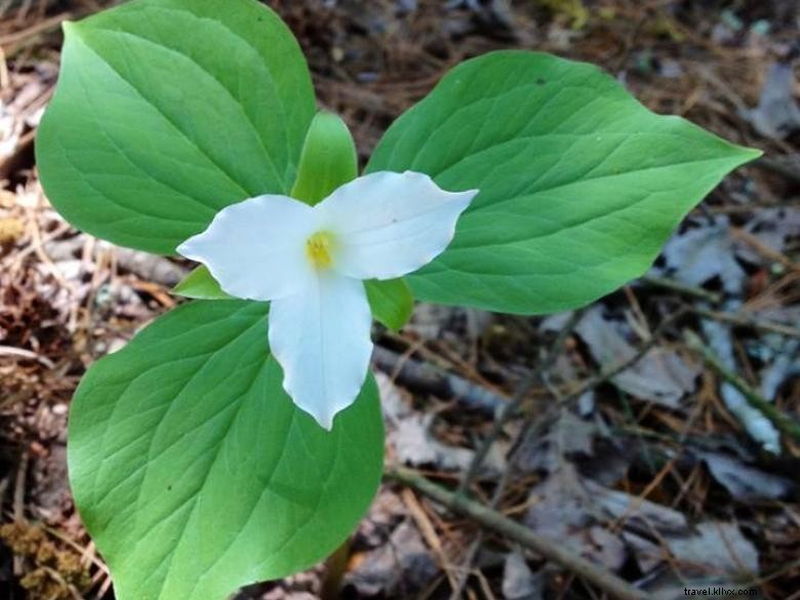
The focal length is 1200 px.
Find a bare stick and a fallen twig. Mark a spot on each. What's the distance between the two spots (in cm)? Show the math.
Bare stick: at (516, 403), depth ≈ 46.6 cm
Fallen twig: at (437, 382), depth ≈ 51.0 cm
Offset across the image ≈ 3.0 cm
Depth offset = 51.0 − 46.6 = 4.4 cm
Distance = √(offset across the image² + depth offset²) = √(3.0² + 4.4²) = 5.3 cm
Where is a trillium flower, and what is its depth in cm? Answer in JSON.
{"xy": [327, 272], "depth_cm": 33.5}
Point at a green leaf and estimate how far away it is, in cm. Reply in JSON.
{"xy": [549, 181], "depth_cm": 37.3}
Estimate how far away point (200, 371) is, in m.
0.361
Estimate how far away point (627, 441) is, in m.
0.505
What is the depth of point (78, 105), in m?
0.371
